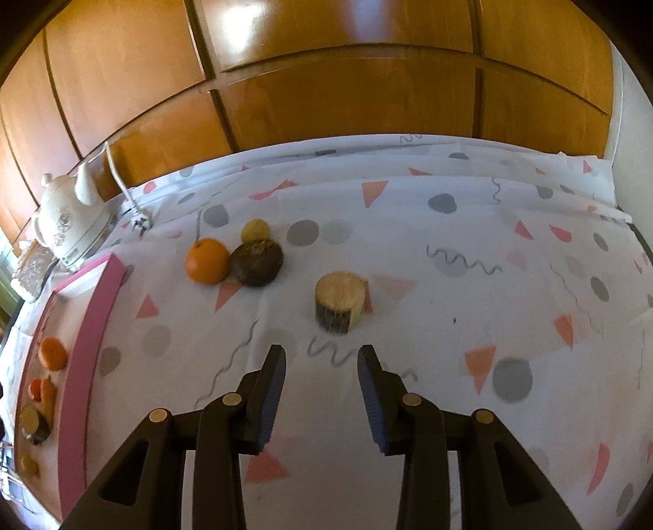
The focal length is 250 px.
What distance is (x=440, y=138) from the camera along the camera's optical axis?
0.949ft

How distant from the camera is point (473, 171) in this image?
0.250 meters

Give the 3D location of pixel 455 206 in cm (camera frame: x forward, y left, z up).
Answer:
(21.4, -13.3, 7.6)

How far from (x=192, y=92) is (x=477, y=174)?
424 mm

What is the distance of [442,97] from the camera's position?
25.5 cm

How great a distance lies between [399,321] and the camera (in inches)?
6.17

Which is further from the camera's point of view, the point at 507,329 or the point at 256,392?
the point at 507,329

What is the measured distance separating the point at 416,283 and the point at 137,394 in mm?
226

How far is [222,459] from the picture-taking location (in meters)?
0.048

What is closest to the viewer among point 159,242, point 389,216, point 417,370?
point 417,370

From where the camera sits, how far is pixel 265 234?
216mm

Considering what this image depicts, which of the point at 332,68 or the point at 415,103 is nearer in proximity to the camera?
the point at 332,68

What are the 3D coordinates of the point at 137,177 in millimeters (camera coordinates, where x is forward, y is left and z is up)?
(366, 362, 212)

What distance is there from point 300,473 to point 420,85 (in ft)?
1.413

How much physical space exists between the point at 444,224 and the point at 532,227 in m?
0.108

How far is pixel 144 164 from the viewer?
34.8cm

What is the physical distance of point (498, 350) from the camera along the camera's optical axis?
12.7 cm
